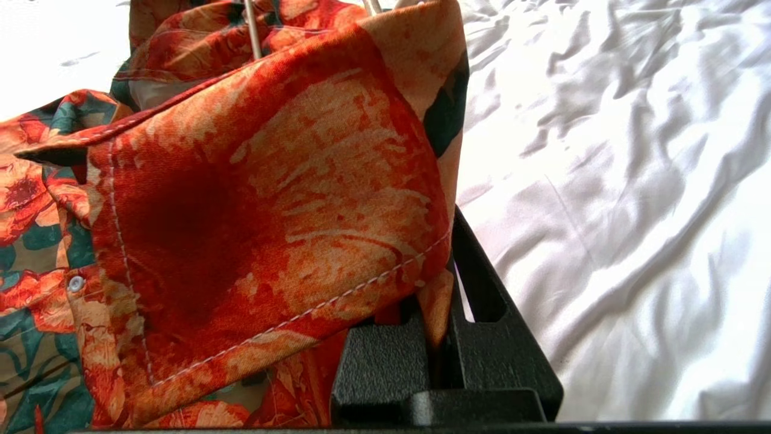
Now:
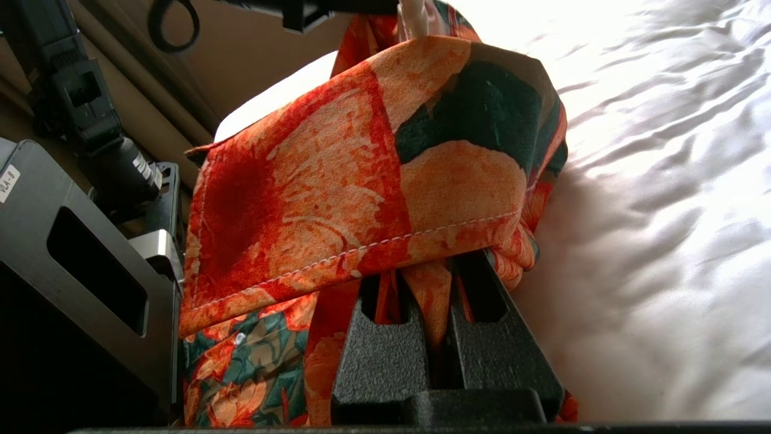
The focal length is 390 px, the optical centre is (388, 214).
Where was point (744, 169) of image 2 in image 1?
[487, 125]
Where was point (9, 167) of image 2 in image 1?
out of view
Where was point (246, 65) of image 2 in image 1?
out of view
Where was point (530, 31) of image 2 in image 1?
out of view
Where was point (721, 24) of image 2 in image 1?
out of view
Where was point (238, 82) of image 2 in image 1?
out of view
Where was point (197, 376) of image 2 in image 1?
out of view
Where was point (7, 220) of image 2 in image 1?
out of view
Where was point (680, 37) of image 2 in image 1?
out of view
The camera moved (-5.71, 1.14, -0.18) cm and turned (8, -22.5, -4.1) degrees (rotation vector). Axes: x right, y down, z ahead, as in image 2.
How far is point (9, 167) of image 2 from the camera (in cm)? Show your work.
Same point in image 1: out of view, so can't triangulate
Depth by eye ≈ 31.4 cm
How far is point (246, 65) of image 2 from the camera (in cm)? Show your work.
Same point in image 1: out of view, so can't triangulate
Depth by eye ≈ 155.3 cm
